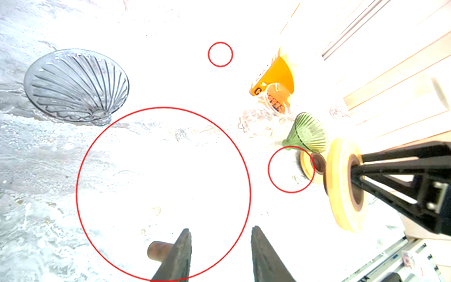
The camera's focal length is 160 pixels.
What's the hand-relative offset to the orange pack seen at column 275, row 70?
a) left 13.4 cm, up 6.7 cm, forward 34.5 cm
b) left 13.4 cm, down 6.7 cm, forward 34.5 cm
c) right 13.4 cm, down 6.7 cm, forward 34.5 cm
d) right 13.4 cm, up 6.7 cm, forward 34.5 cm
d) right 13.4 cm, up 6.7 cm, forward 34.5 cm
